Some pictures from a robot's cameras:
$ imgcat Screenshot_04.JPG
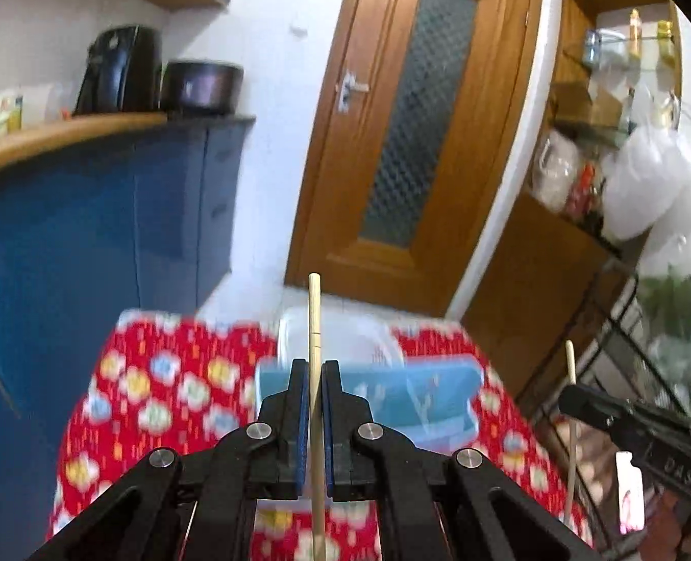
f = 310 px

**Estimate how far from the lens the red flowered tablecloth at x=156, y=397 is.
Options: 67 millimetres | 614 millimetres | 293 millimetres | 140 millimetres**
293 millimetres

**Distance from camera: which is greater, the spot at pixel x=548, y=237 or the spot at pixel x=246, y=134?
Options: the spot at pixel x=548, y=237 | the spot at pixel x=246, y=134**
the spot at pixel x=246, y=134

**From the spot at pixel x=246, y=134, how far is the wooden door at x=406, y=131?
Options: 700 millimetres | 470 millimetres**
700 millimetres

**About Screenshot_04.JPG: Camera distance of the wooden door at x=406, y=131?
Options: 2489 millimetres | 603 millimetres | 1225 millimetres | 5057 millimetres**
1225 millimetres

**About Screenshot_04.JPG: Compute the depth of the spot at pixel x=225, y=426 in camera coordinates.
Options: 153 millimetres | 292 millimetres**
292 millimetres

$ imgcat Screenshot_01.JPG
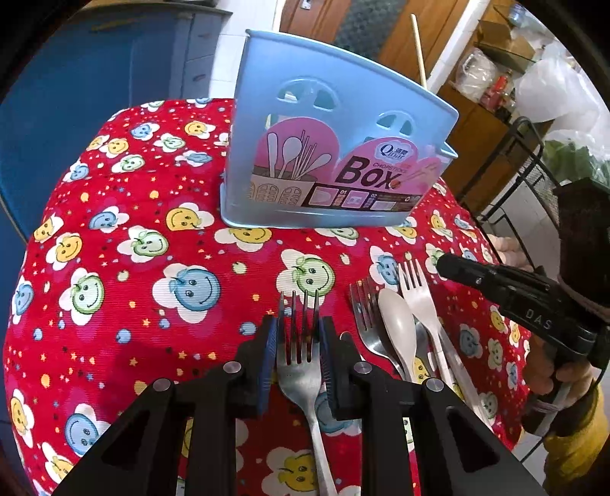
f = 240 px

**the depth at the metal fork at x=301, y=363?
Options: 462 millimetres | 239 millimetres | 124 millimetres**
124 millimetres

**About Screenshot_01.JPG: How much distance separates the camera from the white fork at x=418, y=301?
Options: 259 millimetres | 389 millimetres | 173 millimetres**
173 millimetres

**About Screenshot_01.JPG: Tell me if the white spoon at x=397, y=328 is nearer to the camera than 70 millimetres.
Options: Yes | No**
No

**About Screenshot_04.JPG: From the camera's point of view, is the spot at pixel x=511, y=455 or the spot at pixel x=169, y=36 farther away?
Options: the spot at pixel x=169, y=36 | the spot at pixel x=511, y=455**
the spot at pixel x=169, y=36

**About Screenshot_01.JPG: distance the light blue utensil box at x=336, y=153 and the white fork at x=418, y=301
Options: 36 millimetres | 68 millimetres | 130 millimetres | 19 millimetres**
130 millimetres

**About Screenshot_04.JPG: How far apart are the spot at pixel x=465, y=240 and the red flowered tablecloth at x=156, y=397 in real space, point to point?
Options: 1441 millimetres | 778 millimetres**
1441 millimetres

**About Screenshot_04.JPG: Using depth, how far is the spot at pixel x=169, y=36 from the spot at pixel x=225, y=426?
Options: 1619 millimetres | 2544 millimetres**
1619 millimetres

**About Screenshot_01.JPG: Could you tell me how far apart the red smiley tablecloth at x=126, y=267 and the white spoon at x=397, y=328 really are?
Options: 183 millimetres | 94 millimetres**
183 millimetres

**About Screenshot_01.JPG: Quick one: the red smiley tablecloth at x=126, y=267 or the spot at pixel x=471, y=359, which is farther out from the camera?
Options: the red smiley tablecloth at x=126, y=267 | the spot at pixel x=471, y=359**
the spot at pixel x=471, y=359

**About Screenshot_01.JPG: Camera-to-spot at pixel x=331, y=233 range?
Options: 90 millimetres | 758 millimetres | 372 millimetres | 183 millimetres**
183 millimetres

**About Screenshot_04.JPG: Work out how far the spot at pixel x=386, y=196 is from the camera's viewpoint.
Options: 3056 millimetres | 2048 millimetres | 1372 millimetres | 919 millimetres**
1372 millimetres

